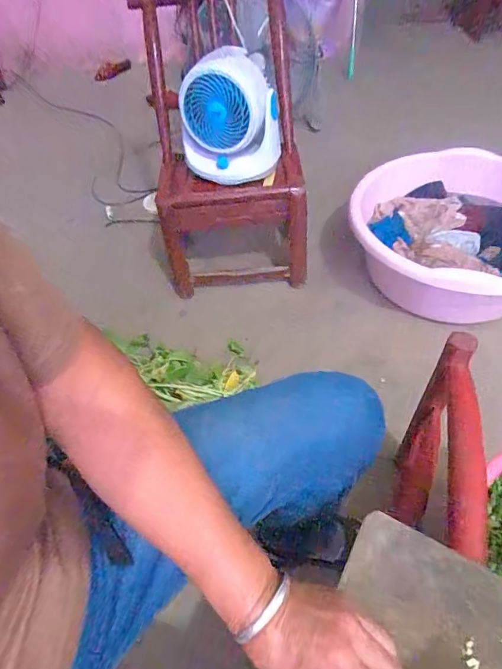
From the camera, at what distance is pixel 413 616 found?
0.368 m

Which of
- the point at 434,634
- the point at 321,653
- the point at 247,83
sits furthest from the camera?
the point at 247,83

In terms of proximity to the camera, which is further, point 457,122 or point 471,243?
point 471,243

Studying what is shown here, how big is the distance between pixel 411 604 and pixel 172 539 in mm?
222

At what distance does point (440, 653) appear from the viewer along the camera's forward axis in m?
0.351

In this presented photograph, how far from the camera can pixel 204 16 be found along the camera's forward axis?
0.938 metres

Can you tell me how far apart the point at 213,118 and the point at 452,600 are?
2.963 feet

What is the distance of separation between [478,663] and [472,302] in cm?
81.0

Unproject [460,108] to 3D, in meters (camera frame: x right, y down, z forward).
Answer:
(0.421, -0.454, 0.844)

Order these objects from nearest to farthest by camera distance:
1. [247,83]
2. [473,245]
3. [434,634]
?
1. [434,634]
2. [247,83]
3. [473,245]

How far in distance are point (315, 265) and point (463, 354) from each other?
59.7 centimetres

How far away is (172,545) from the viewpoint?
333mm

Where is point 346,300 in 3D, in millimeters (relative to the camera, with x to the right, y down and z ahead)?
(243, -87, 1076)

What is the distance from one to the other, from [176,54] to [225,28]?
18.1 cm

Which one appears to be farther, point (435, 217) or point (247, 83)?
point (435, 217)

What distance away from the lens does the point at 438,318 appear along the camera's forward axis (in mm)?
1075

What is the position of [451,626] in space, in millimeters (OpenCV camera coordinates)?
(172, 250, 361)

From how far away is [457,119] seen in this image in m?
0.881

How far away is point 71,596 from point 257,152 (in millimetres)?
879

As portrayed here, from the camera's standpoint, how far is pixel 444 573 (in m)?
0.382

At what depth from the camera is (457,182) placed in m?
1.176

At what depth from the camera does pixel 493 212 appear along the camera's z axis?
3.552 ft
